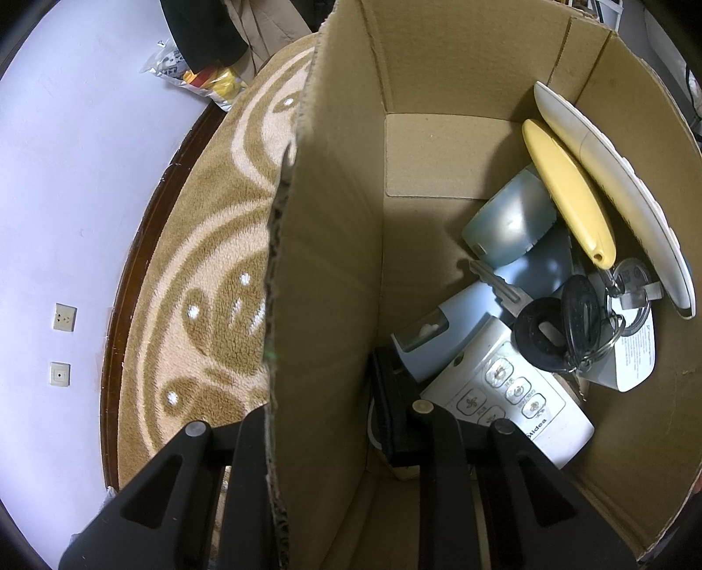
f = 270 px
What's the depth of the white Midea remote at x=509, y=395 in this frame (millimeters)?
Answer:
92 mm.
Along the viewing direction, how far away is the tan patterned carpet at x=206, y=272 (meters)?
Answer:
0.193 m.
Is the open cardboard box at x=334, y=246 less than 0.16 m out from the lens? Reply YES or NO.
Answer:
YES.
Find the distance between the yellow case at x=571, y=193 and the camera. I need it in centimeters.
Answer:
7.6 cm.
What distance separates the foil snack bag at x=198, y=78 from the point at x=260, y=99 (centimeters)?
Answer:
68.5 cm.
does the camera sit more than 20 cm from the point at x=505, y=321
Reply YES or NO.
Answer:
NO.
